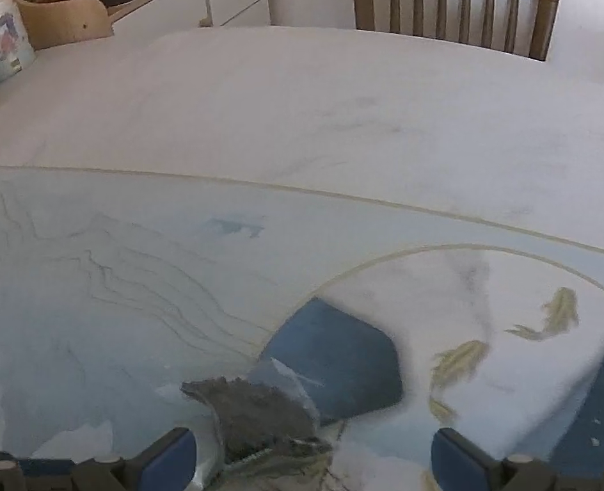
Q1. Please determine how far apart pixel (315, 276) and pixel (206, 254) are. In cm, please. A rough figure will do. Number only.
A1. 7

Q2. Depth reading at pixel (315, 276)? In cm, please. A rough figure will do. Number only.
A2. 26

Q3. Tell me how far into the scene pixel (352, 131) sits, measured from the camera. In cm, please. A rough figure will do. Number only.
A3. 36

Q4. For my depth test, please say which of pixel (219, 39) and pixel (336, 464) is the farther object.
A4. pixel (219, 39)

Q5. Pixel (138, 121) and pixel (206, 254): which is further from the camera?
A5. pixel (138, 121)

